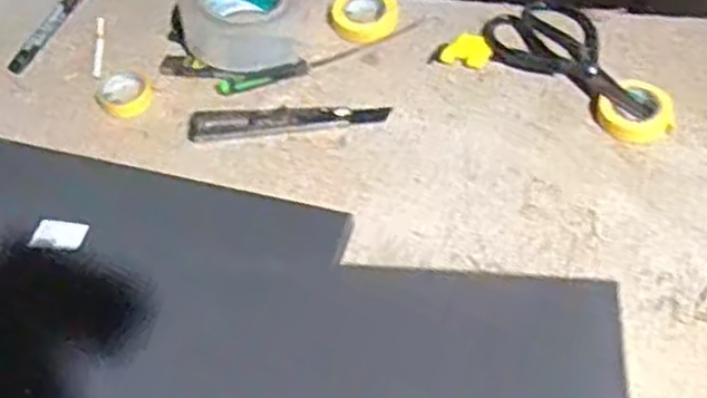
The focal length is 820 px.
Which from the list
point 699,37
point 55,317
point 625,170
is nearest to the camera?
point 55,317

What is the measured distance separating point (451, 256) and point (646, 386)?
0.176 m

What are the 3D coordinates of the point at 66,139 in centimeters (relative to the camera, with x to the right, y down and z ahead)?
(-27.5, -5.7, 78.7)

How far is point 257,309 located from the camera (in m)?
0.627

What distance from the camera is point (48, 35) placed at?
85.5cm

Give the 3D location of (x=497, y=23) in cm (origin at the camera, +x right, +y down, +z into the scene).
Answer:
(14.4, -17.4, 81.0)

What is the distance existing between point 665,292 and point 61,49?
624 mm

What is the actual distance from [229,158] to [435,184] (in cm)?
18.8

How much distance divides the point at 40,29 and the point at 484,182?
49.0cm

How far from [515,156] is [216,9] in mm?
327

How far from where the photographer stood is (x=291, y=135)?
2.466ft

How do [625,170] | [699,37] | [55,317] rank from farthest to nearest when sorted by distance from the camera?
[699,37] → [625,170] → [55,317]

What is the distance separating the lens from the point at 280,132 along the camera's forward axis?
2.472 feet

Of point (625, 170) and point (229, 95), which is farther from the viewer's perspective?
point (229, 95)

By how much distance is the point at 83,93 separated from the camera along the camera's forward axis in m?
0.810

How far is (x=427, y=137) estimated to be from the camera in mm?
744

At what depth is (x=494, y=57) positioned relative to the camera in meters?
0.786

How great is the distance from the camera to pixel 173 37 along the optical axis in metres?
0.817

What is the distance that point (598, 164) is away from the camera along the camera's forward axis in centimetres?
70.7

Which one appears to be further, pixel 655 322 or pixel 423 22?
pixel 423 22

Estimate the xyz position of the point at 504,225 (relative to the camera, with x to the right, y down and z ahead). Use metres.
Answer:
(0.126, 0.022, 0.681)

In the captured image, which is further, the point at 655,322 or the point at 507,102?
the point at 507,102

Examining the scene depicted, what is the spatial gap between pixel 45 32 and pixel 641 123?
23.72 inches
